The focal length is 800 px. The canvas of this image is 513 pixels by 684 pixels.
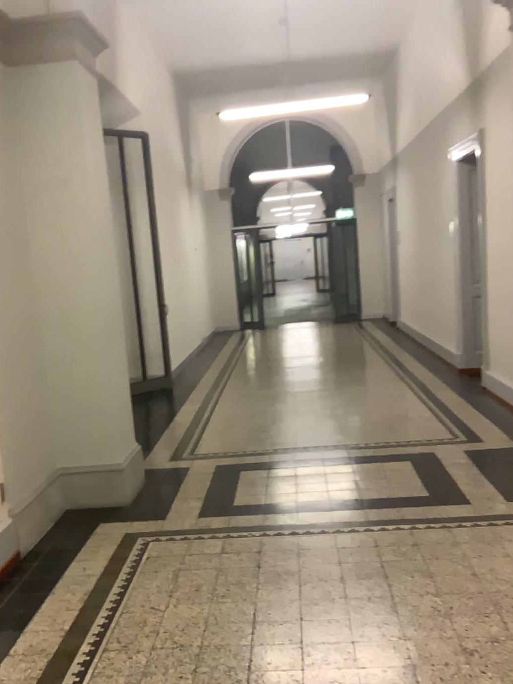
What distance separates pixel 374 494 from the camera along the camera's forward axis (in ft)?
16.1

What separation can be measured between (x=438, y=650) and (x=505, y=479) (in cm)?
216

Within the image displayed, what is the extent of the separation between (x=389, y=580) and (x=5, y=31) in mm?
3694

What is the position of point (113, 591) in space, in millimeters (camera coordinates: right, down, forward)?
(-673, 1175, 3698)

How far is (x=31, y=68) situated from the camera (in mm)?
4722

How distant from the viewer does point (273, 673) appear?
289 cm

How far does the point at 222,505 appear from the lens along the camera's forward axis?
4.89 meters

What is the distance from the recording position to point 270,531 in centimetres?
442

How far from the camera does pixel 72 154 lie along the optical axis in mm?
4945

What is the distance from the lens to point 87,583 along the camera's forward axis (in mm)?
3805

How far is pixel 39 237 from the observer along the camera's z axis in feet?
15.8

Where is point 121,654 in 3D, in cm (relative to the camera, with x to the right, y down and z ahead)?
(-53, 123, 308)

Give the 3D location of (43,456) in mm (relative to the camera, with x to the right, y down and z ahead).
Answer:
(-1329, 715, 4889)

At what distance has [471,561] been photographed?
382cm
